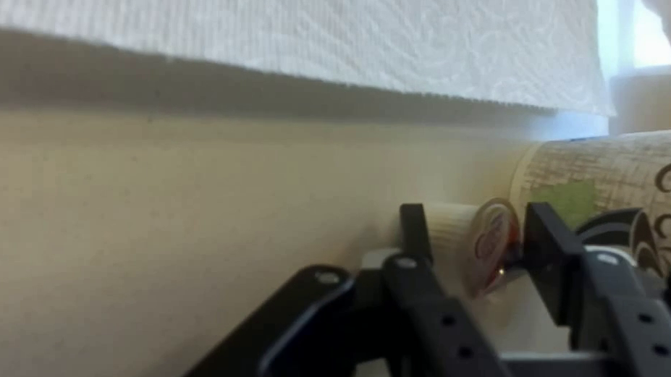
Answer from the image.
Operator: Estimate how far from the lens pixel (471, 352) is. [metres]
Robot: 0.088
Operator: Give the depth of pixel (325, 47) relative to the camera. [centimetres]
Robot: 13.3
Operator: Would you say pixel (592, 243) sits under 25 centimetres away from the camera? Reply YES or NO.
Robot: YES
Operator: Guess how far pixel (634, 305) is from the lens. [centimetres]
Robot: 9.7
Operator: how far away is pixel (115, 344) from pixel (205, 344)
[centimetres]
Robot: 2.1
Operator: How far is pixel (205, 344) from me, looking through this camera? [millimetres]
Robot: 133
